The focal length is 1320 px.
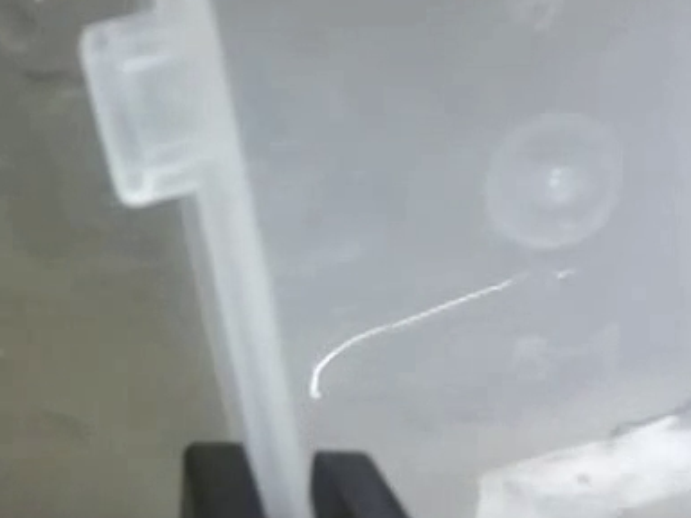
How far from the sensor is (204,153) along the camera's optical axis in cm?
14.9

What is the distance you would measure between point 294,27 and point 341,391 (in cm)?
6.0

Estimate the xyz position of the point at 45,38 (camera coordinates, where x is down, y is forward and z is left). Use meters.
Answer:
(-0.034, 0.200, 0.045)

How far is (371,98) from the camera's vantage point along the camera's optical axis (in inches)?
8.49

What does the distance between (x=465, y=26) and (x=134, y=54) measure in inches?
3.13

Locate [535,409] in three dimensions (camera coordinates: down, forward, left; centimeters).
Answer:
(2.6, 23.6, -3.1)

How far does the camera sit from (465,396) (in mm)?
232

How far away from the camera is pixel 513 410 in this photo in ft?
0.77

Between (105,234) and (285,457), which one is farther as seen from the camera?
(105,234)

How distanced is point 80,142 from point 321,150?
38 millimetres

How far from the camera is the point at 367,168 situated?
219 millimetres

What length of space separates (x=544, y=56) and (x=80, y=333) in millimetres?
84

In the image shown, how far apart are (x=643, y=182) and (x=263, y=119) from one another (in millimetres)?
63

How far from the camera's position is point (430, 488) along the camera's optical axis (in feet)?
0.77

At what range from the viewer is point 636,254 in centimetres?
23.4

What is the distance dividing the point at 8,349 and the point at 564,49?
9.9 centimetres

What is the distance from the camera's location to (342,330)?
22.4 cm

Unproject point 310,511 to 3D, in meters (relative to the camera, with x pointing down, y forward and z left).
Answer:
(0.029, 0.153, 0.004)

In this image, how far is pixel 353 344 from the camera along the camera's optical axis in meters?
0.23
